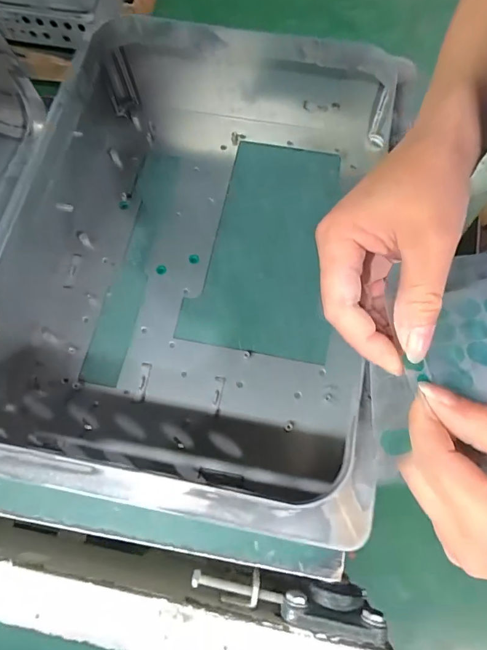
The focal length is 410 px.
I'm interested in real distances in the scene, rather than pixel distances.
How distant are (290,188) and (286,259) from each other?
97 millimetres

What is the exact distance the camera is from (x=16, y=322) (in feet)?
1.450

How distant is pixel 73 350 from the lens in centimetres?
44.6

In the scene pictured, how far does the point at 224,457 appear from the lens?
15.93 inches

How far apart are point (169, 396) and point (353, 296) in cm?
27.7

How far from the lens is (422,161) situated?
0.599 feet

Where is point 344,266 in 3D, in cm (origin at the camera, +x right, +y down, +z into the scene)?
(4.7, -2.8, 19.2)

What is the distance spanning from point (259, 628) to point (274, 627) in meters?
0.013

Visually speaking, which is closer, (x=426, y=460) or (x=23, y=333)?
(x=426, y=460)

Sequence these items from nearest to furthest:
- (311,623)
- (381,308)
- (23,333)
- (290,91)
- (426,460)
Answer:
(426,460), (381,308), (311,623), (23,333), (290,91)

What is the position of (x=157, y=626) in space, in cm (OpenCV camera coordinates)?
(-7.4, 25.8, 35.3)

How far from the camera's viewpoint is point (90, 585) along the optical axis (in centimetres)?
36.5

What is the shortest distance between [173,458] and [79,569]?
125mm

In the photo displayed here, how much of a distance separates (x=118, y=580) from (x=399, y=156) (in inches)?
15.70

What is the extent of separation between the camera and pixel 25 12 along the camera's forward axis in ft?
4.426

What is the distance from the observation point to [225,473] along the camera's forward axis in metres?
0.399

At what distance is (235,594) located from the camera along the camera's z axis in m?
0.373

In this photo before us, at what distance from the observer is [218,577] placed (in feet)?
1.246

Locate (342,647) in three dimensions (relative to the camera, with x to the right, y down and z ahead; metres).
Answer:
(0.084, 0.272, 0.342)

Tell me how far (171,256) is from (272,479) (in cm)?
26.6

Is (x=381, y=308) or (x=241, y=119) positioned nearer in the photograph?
(x=381, y=308)

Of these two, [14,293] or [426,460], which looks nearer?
[426,460]

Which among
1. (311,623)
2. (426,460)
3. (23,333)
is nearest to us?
(426,460)
